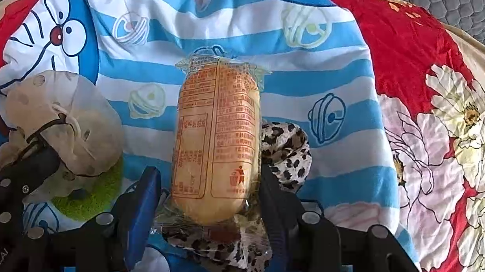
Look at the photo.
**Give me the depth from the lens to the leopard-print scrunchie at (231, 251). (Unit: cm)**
About 8.9 centimetres.

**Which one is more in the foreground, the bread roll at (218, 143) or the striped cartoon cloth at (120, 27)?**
Pretty sure it's the bread roll.

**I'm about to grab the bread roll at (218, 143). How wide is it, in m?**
Best guess: 0.039 metres.

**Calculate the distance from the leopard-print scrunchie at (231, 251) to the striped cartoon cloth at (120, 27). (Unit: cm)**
Approximately 19.0 centimetres.

